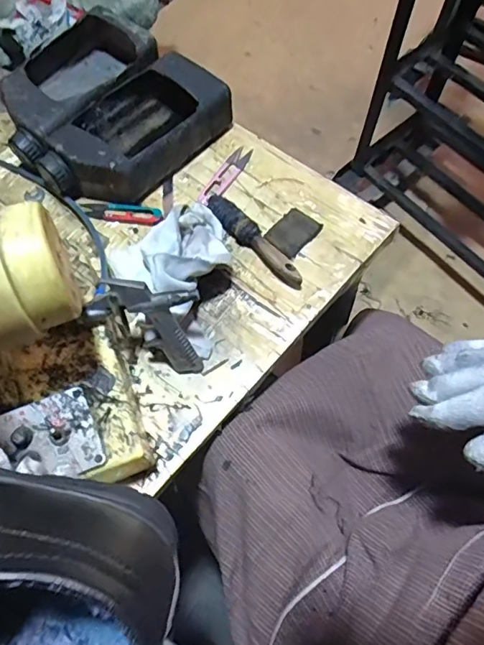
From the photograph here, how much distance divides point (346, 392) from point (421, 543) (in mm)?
151

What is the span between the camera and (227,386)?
48.6 cm

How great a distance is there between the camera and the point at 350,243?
55.5 centimetres

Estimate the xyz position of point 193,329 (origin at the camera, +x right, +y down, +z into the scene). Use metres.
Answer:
(-0.049, 0.007, 0.502)

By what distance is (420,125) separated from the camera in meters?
1.134

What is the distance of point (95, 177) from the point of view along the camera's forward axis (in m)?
0.553

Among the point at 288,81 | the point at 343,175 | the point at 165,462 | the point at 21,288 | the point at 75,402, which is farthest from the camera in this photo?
the point at 288,81

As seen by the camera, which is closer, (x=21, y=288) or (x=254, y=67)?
(x=21, y=288)

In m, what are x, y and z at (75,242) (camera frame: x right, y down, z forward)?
(-0.190, -0.091, 0.568)

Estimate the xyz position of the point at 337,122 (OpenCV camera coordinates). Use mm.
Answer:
(252, -529, 1323)

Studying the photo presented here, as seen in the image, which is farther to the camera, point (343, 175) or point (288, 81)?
point (288, 81)

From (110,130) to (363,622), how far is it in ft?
1.928

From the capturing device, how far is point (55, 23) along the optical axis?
101.0cm

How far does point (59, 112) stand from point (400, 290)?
2.582 ft

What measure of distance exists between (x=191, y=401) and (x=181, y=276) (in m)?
0.121

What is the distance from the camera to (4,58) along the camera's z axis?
3.848 ft

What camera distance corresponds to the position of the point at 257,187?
1.955 feet

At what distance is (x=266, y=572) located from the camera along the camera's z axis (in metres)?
0.426

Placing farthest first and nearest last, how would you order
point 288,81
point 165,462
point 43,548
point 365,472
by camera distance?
point 288,81 > point 365,472 > point 165,462 > point 43,548

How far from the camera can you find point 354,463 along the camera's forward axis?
50.9 centimetres

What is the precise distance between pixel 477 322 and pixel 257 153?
2.253 feet

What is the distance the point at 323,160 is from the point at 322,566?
1.048m

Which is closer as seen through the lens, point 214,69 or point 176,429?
point 176,429
